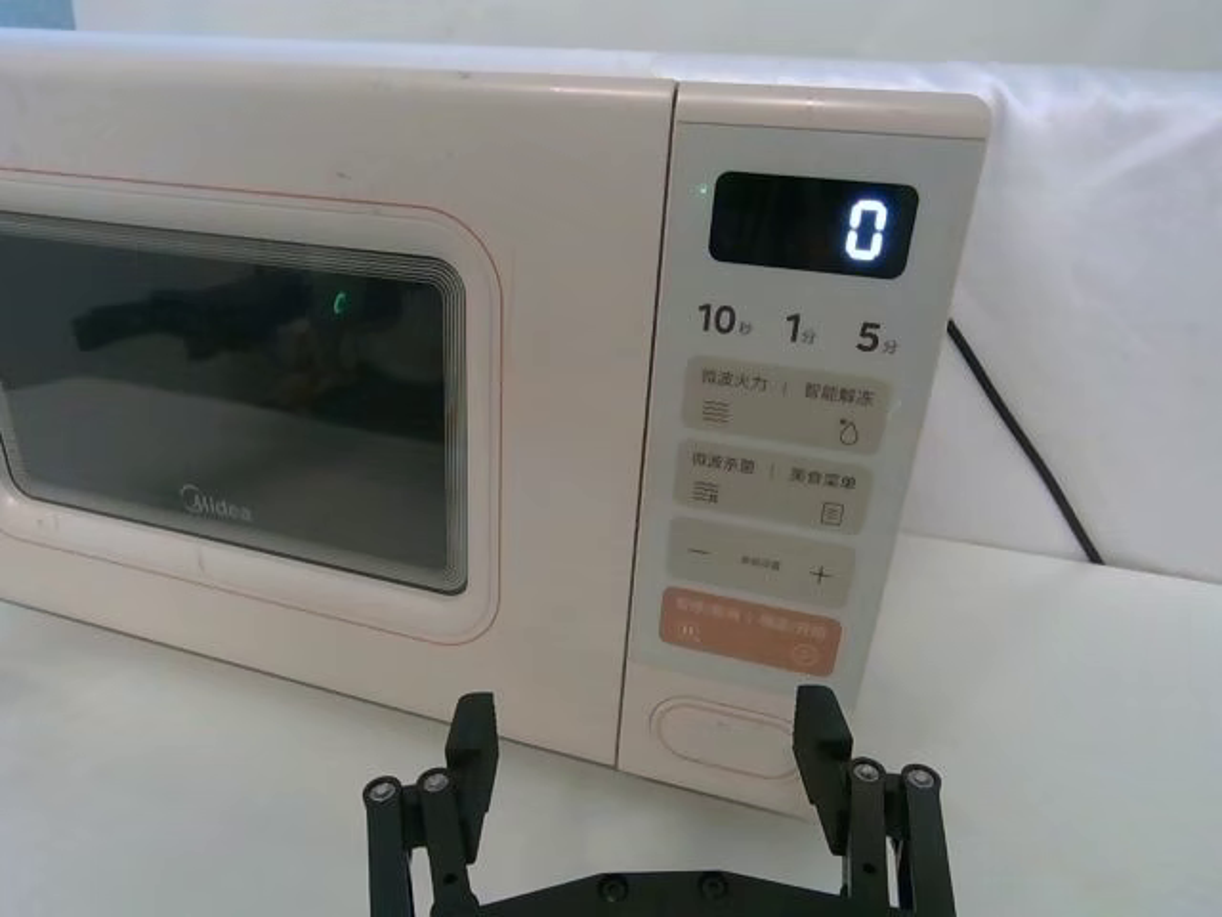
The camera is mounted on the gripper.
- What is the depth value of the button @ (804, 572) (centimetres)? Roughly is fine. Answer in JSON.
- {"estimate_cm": 24}
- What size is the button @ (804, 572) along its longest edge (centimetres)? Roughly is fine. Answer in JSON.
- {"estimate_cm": 6}
